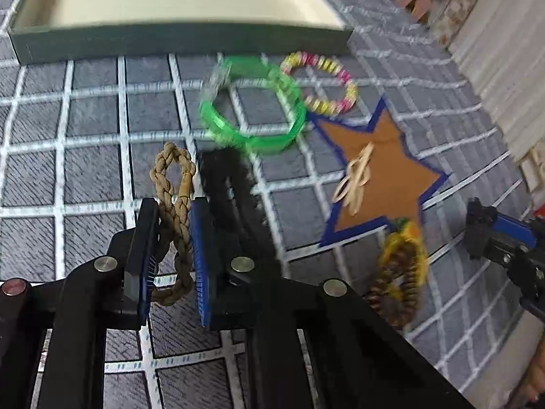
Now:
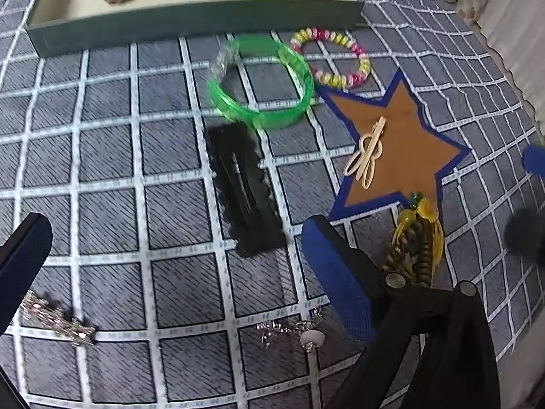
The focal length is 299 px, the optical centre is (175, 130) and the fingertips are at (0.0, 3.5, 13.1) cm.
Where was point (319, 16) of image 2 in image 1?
[306, 40]
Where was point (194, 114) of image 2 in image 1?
[185, 136]
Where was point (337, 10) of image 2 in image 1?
[324, 35]
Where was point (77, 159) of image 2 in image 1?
[62, 179]
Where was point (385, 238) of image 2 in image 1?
[373, 261]
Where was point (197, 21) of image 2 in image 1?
[187, 38]
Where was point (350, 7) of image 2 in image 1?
[336, 33]
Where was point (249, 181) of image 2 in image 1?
[242, 207]
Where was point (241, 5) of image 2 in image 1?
[230, 25]
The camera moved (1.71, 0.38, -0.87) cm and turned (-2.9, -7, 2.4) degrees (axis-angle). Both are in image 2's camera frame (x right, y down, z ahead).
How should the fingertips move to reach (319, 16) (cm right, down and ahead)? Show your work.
Match in image 1: (306, 40)
Lens distortion: too large to triangulate
Depth by eye ~ 22.4 cm
Right of the camera ~ 12.5 cm
Down from the camera ~ -9.8 cm
From the fingertips = (right, down, depth) - fingertips = (12.5, -9.8, 22.4) - (0.0, 3.5, 13.1) = (12.5, -13.3, 9.3) cm
Would closing now pinch that exact spot? no
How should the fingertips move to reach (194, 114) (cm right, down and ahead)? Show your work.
Match in image 1: (185, 136)
Lens distortion: small
Corrected for the turn = (185, 136) rotated by (2.9, 7, -2.4) degrees = (222, 120)
Disparity in x = 222 - 194 = 28 px
Pixels from centre = 222 - 175 = 47 px
Depth = (focal length * move right - pixels from centre * move ahead) / disparity = (299 * 1.71 - 47 * (-0.87)) / 28 = (511.29 - (-40.89)) / 28 = 552.18 / 28 = 19.7 cm
Right of the camera = (x - centre x) * depth / focal length = (194 - 175) * 19.7 / 299 = 1.3 cm
Down from the camera = (y - centre y) * depth / focal length = (114 - 130) * 19.7 / 299 = -1.1 cm
From the fingertips = (right, down, depth) - fingertips = (1.3, -1.1, 19.7) - (0.0, 3.5, 13.1) = (1.3, -4.6, 6.6) cm
Would closing now pinch that exact spot? no
